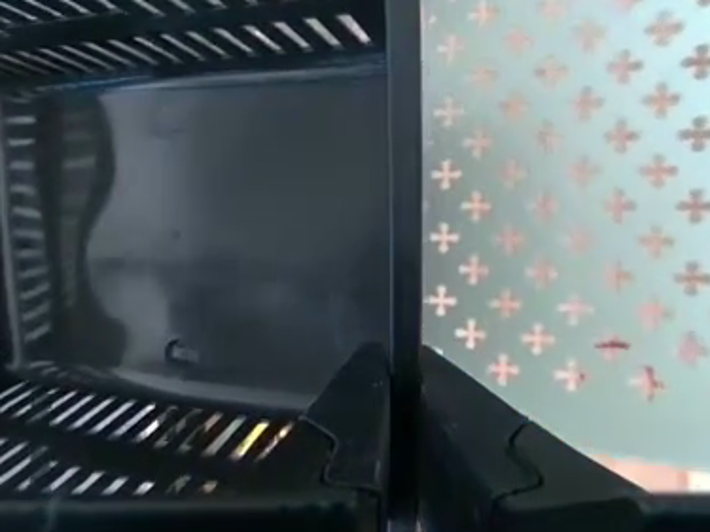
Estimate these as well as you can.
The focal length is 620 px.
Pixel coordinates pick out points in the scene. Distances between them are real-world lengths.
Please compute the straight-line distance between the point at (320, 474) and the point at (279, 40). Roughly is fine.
approx 14 cm
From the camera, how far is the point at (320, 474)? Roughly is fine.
It's 6 cm away.
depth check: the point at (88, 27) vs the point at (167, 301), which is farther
That would be the point at (167, 301).
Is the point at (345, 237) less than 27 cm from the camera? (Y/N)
Y
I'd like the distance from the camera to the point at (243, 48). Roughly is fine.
Roughly 18 cm.
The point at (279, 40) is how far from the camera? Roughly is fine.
I'd estimate 18 cm.
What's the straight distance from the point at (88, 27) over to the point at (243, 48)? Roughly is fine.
The distance is about 4 cm.
